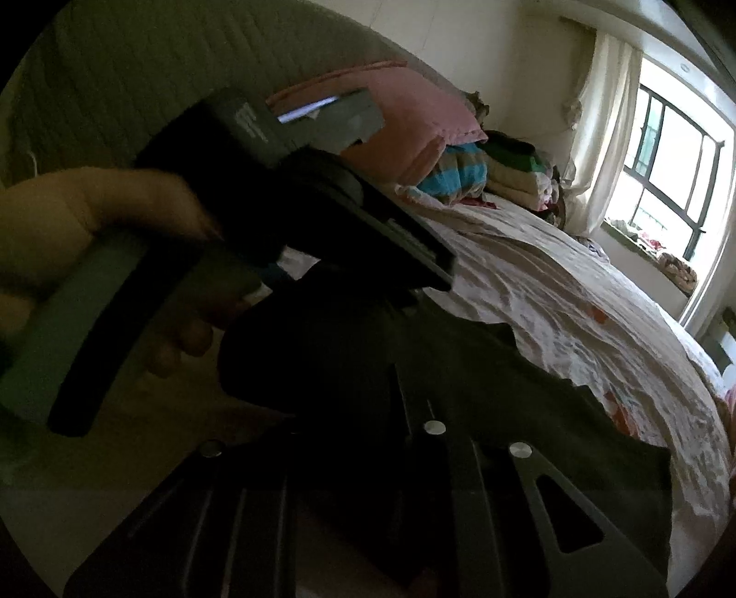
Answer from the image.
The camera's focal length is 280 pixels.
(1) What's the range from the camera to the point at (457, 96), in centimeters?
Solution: 126.3 cm
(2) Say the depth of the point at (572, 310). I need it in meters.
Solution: 0.394 m
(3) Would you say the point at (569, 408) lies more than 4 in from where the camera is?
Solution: Yes
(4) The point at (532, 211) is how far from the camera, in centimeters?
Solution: 143.7 cm
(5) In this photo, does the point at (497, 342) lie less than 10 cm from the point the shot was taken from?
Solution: No
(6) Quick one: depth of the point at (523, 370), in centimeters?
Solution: 22.4 cm
